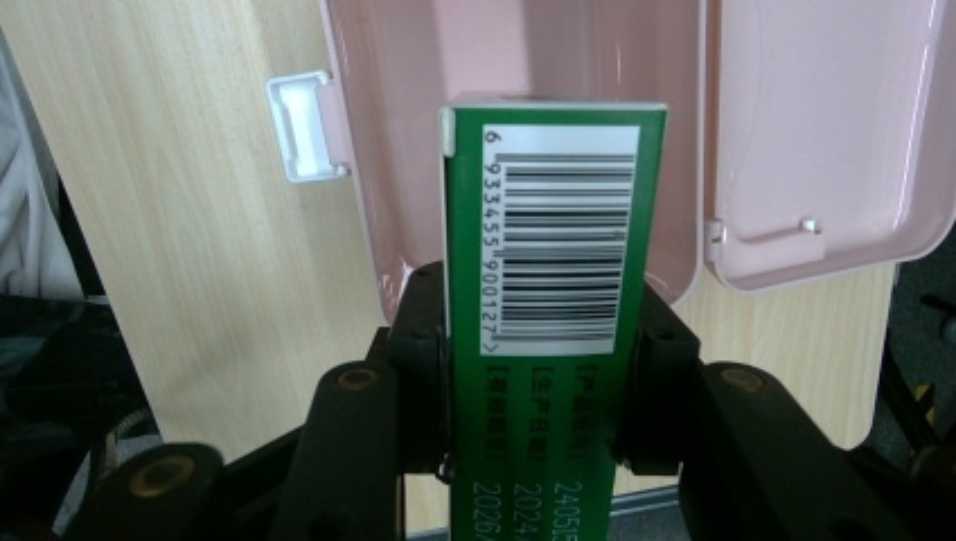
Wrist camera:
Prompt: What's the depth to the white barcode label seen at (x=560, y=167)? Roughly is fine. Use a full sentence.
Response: The estimated depth of the white barcode label seen at (x=560, y=167) from the camera is 7 cm.

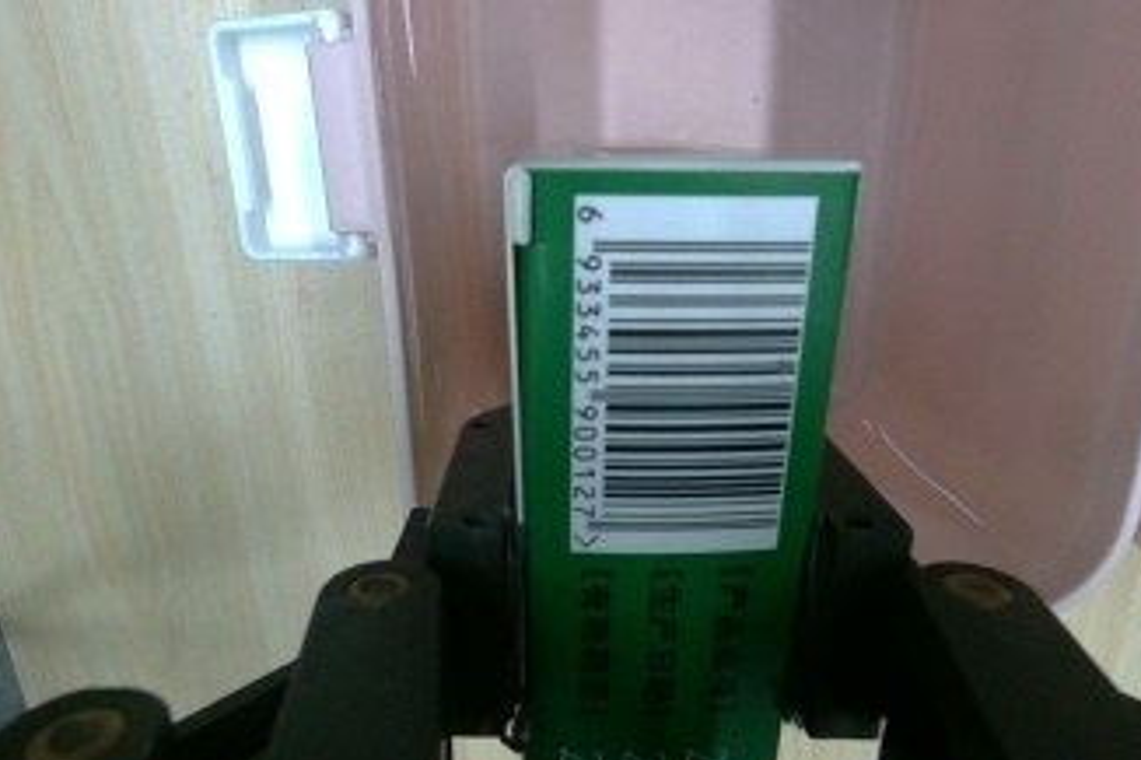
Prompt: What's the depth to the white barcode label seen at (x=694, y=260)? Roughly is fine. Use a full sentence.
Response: The estimated depth of the white barcode label seen at (x=694, y=260) from the camera is 7 cm.

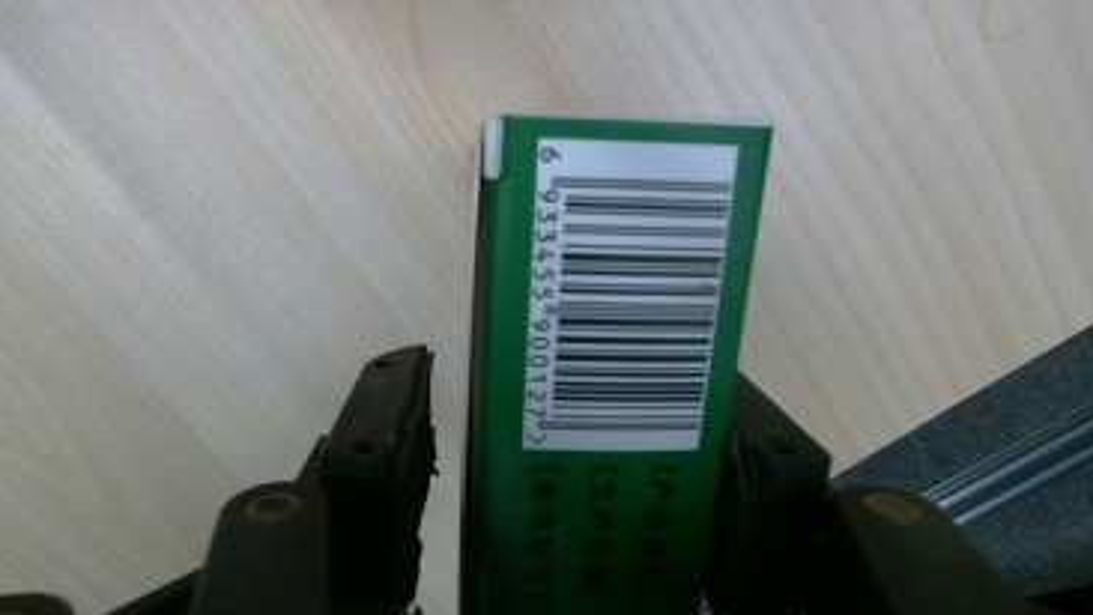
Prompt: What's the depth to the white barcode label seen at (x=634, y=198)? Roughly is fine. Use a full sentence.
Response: The estimated depth of the white barcode label seen at (x=634, y=198) from the camera is 7 cm.

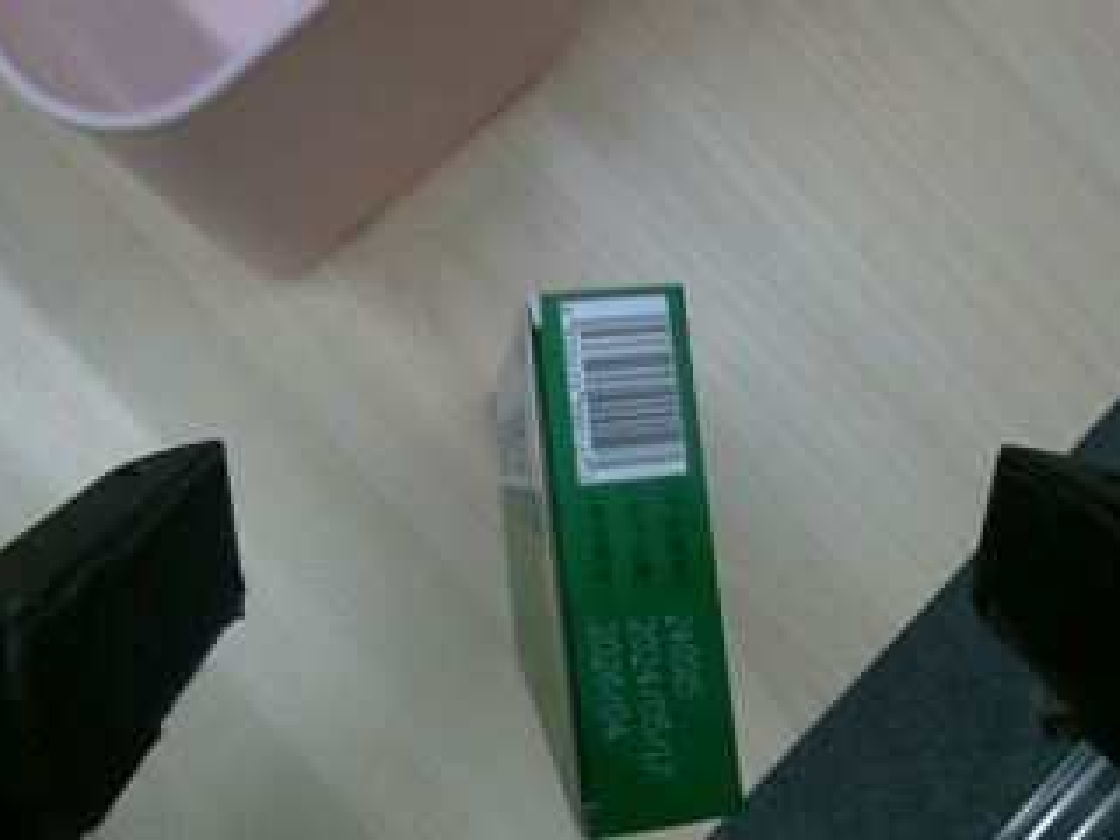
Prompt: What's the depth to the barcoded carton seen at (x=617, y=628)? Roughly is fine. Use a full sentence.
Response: The estimated depth of the barcoded carton seen at (x=617, y=628) from the camera is 13 cm.

